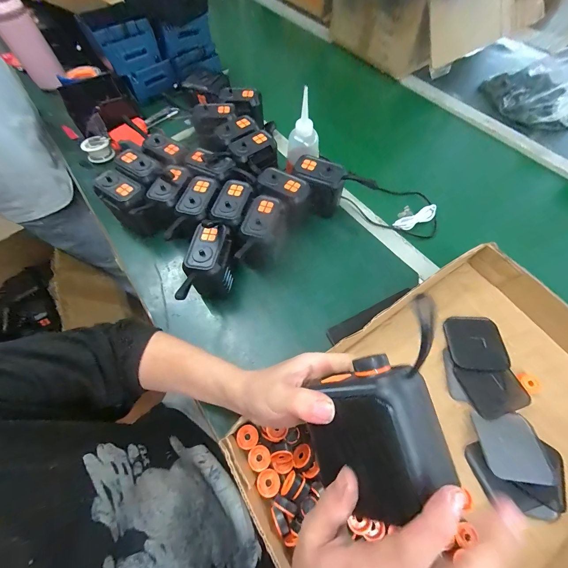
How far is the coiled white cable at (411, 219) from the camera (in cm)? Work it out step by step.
Endpoints: (393, 227), (436, 207)
Physical size ≈ 9.1 cm
Size in the image = √((436 - 393)² + (227 - 207)²) = 47 px
Focal length ≈ 270 px
Distance = focal length · physical size / size in the image = 270 · 9.1 / 47 = 52.3 cm
